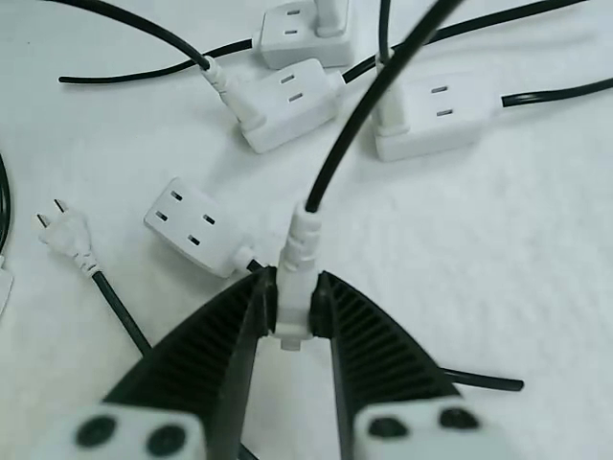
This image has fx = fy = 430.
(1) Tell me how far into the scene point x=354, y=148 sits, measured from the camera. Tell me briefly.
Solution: Depth: 21.7cm.
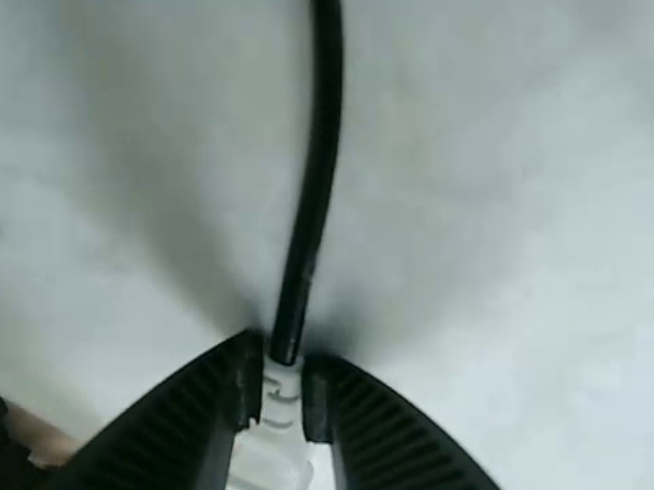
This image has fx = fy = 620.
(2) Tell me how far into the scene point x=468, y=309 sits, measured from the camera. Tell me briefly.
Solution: Depth: 10.5cm.
